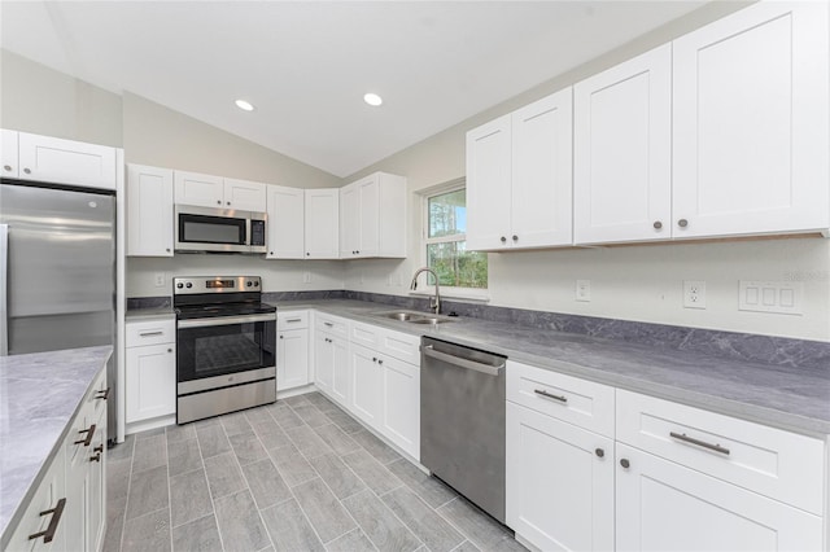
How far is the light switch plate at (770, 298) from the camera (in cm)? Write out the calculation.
Edges: (737, 296), (802, 299)
Actual size: about 25.7 cm
Apparent size = sqrt((802 - 737)^2 + (299 - 296)^2) = 65 px
Focal length: about 340 px
Distance = focal length * actual size / apparent size = 340 * 25.7 / 65 = 134.4 cm
